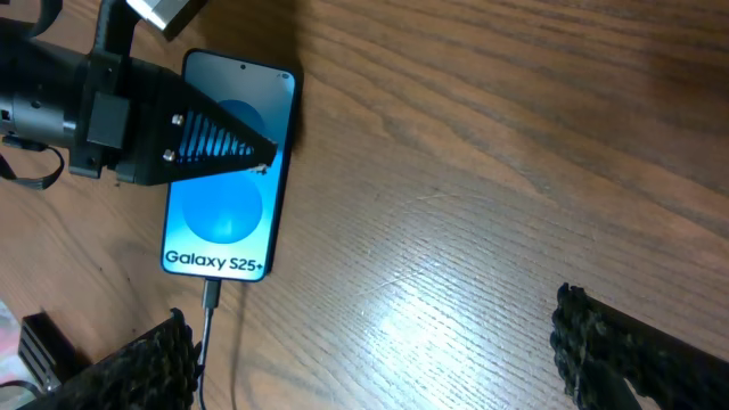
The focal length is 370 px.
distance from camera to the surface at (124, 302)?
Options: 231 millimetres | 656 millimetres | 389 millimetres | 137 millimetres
389 millimetres
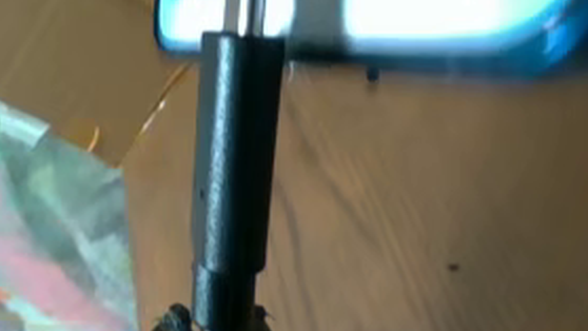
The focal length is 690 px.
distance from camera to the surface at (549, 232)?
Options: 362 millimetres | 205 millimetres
362 millimetres
